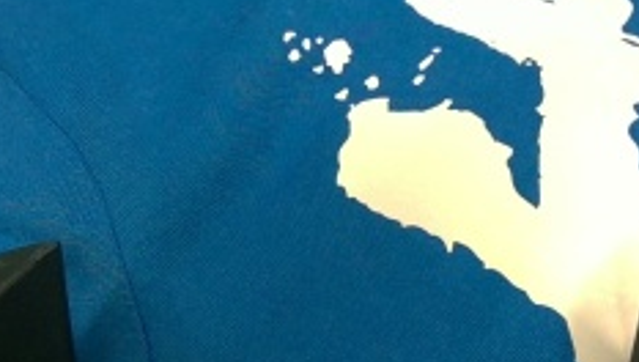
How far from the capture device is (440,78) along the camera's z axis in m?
0.126

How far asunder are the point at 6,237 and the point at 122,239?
0.019 metres

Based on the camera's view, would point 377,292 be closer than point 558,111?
Yes

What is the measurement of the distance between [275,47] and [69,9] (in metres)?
0.047

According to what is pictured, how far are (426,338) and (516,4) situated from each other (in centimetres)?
8.2

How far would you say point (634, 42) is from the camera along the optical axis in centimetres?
13.3

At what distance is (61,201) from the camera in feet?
0.350

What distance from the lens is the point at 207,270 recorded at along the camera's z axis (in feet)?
0.332

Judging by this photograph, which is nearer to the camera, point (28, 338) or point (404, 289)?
point (28, 338)

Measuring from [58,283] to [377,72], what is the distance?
7.6cm

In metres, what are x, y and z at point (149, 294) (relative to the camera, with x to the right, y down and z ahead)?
(-0.029, 0.019, 0.099)

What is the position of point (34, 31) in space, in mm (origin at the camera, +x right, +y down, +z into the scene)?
(-62, -32, 129)

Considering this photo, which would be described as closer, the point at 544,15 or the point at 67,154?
the point at 67,154

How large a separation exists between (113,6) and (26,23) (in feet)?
0.063

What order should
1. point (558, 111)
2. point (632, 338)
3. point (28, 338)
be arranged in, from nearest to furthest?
point (28, 338) → point (632, 338) → point (558, 111)

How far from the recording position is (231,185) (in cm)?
11.0

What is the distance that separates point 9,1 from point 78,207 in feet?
0.191

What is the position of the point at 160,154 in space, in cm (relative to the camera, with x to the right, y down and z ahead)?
(-3.0, -0.5, 11.3)

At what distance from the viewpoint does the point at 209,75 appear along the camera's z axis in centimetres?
12.4

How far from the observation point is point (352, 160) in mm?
114

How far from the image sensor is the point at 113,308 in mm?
97

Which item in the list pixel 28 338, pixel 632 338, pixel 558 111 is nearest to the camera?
pixel 28 338

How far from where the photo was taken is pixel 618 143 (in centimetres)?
11.8
